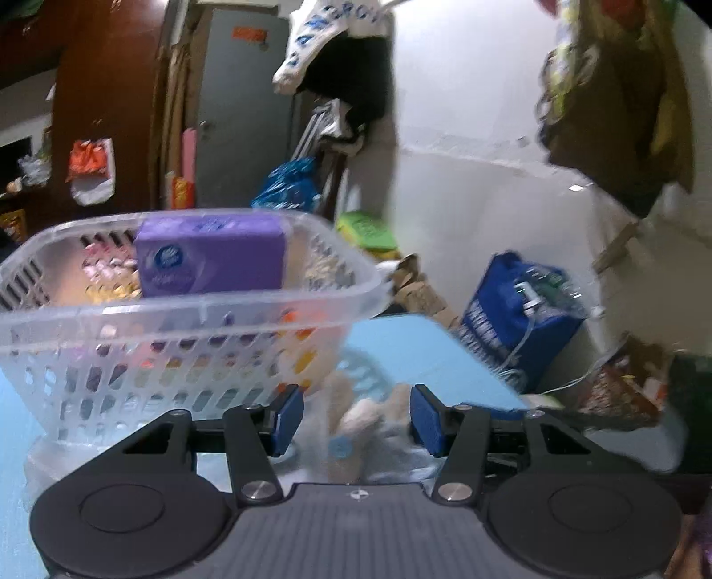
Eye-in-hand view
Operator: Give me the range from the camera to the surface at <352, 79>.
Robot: It's 101.1 centimetres away.
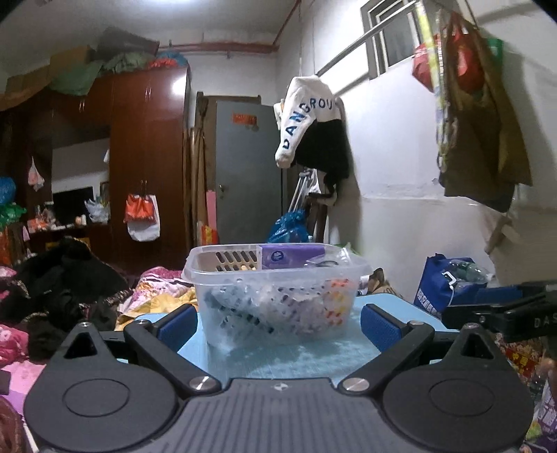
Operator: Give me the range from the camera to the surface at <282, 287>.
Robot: It's 35.7 centimetres away.
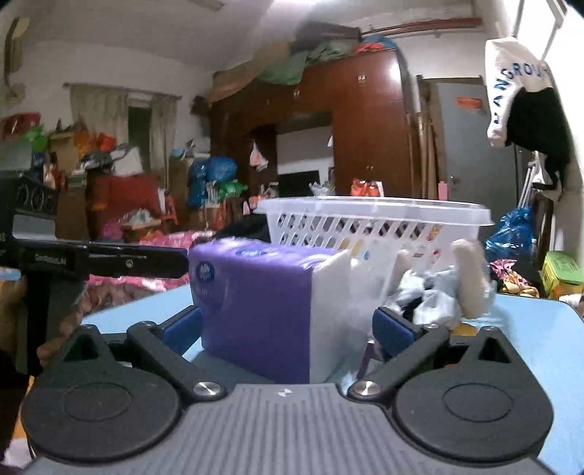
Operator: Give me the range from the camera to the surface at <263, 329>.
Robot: It's 18.5 centimetres away.
